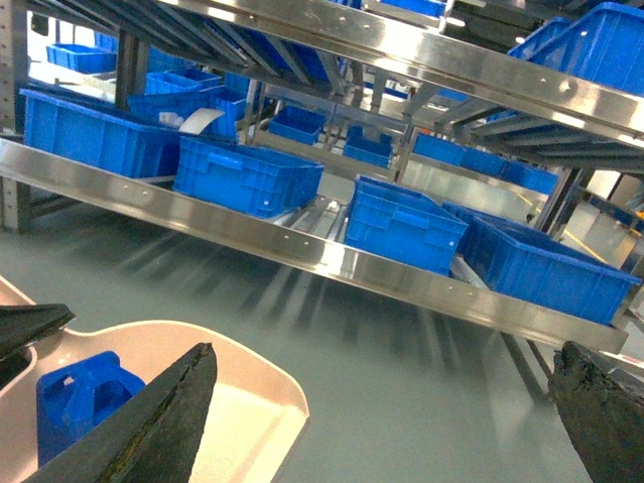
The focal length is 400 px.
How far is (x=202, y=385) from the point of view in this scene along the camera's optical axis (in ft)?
0.307

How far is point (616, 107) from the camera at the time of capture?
2.903 ft

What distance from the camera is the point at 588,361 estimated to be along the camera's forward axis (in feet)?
0.278

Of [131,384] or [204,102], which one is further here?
[204,102]

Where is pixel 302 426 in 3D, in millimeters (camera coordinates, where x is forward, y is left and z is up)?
(306, 15, -143)

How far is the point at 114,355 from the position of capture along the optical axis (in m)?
0.224

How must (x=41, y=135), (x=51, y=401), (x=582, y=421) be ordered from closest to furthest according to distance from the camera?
(x=582, y=421)
(x=51, y=401)
(x=41, y=135)

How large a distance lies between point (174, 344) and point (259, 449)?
0.316 feet

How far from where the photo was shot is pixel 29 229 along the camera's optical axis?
1439 mm

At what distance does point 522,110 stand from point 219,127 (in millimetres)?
1263

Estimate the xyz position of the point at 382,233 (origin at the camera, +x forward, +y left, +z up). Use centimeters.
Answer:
(114.2, -17.3, 2.3)

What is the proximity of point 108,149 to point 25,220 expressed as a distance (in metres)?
0.531

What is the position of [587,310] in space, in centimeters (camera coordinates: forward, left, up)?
(111.4, -75.4, -19.5)

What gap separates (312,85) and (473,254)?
1062mm

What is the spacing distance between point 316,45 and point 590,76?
635mm

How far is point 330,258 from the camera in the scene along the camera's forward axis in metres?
1.100

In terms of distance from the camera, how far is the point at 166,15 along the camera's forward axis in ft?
4.126

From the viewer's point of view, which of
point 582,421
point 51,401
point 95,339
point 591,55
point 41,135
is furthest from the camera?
point 41,135

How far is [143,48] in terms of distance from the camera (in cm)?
178.5

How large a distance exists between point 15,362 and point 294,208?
4.371 feet

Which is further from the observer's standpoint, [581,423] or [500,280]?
[500,280]

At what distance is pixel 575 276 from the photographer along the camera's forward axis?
3.576 feet

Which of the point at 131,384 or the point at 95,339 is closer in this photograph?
the point at 131,384
